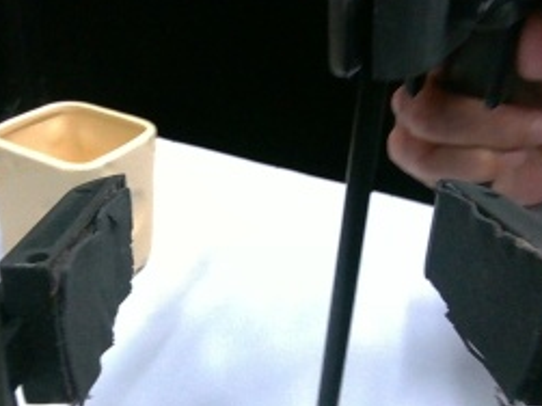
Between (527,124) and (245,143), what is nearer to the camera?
(527,124)

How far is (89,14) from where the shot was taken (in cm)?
96.6

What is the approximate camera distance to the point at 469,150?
0.619ft

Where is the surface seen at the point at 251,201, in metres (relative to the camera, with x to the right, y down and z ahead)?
(-0.020, -0.001, 0.458)

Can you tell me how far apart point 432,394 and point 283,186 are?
0.838ft

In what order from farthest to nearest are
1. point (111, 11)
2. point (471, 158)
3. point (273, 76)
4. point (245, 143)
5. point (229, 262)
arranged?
point (111, 11) > point (245, 143) > point (273, 76) > point (229, 262) > point (471, 158)

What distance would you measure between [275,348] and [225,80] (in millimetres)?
621

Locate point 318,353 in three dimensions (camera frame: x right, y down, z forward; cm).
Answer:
(3.1, 9.8, 31.1)

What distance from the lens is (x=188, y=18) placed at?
0.828 metres

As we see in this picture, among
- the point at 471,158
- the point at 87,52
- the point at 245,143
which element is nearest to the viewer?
the point at 471,158

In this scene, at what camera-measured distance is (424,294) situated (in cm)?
38.2

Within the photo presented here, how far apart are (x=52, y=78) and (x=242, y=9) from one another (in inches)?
24.10

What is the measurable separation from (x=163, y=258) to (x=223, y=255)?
0.049 metres

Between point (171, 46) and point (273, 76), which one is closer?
point (273, 76)

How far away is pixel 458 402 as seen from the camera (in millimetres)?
297

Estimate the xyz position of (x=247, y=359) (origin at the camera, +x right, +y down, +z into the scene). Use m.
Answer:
(-0.015, 0.098, 0.296)

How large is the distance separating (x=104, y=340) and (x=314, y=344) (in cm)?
24.8

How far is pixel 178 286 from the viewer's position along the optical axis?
342 millimetres

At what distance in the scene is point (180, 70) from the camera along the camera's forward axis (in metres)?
0.881

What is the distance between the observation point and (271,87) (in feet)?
2.611

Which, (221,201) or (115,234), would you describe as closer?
(115,234)

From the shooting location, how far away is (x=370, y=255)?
1.356 feet
